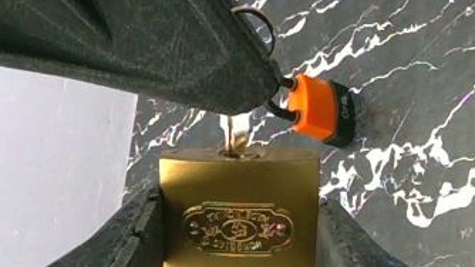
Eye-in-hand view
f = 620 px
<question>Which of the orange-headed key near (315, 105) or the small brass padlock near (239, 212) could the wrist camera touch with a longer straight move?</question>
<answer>the orange-headed key</answer>
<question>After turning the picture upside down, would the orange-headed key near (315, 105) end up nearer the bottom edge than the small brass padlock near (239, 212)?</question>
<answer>yes</answer>
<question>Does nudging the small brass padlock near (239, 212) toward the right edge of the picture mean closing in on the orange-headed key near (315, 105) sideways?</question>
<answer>yes</answer>
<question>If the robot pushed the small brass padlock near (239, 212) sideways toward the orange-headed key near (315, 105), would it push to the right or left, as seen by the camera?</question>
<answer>right</answer>
